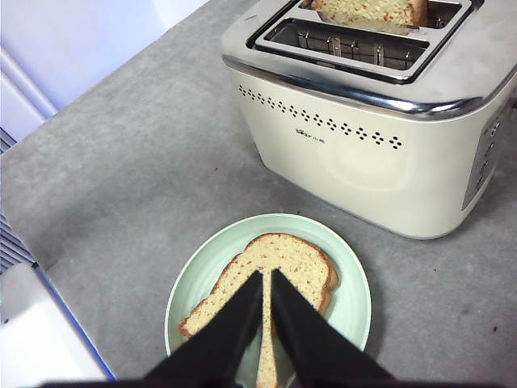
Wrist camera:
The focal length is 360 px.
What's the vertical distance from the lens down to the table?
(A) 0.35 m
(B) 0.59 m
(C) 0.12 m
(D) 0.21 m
A

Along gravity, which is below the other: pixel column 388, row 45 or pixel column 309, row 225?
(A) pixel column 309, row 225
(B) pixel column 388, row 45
A

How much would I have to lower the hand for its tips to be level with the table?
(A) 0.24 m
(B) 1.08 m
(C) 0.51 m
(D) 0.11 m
A

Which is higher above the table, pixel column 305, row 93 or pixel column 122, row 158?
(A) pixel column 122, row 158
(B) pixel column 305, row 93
B

